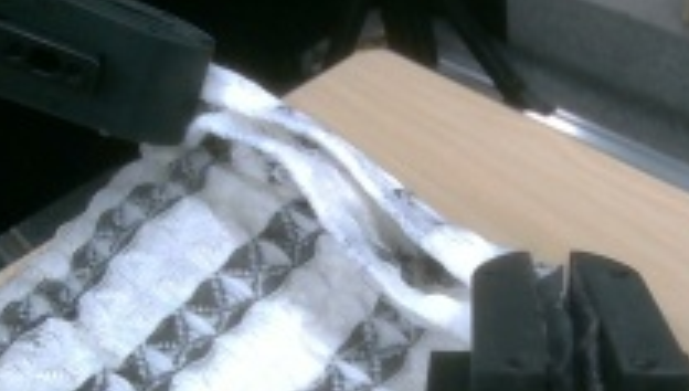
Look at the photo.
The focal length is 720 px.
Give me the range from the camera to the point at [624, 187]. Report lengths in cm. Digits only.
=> 42.4
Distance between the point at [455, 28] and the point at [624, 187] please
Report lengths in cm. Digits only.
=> 110.3
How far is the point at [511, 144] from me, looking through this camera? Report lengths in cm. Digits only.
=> 47.6
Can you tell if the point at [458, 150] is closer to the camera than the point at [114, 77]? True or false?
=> False
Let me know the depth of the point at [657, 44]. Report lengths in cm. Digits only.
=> 159.1
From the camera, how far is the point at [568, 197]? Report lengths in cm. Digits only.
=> 42.9
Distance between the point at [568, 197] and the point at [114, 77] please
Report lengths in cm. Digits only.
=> 32.8
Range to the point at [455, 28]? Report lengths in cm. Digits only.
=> 147.5
